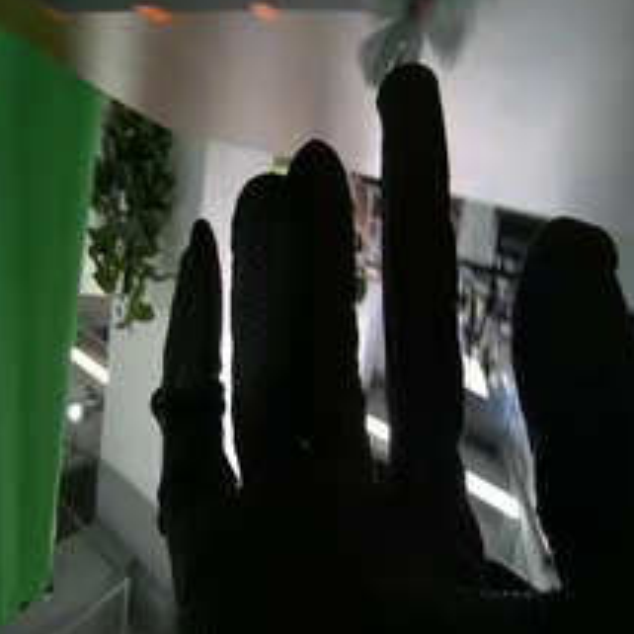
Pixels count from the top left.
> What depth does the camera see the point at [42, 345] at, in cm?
110.4cm
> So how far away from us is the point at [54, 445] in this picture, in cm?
115.2cm
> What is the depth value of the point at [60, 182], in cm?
112.4cm
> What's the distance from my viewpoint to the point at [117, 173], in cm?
238.0cm
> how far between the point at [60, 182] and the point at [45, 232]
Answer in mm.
107mm
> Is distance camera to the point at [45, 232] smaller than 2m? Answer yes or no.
yes
